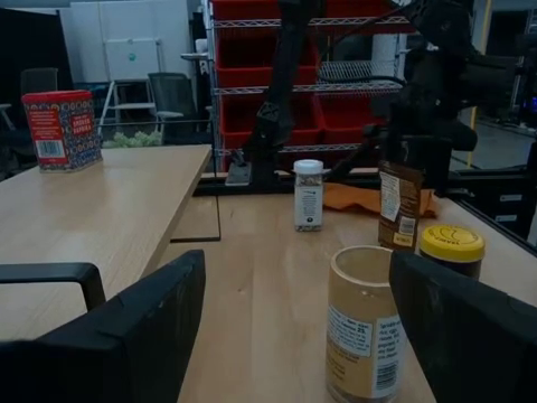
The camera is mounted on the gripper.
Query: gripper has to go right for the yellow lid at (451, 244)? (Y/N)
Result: Y
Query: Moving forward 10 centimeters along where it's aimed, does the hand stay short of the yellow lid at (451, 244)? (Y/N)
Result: Y
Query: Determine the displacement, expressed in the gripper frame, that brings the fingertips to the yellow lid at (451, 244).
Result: 13.9 centimeters to the right, then 7.4 centimeters down, then 16.7 centimeters forward
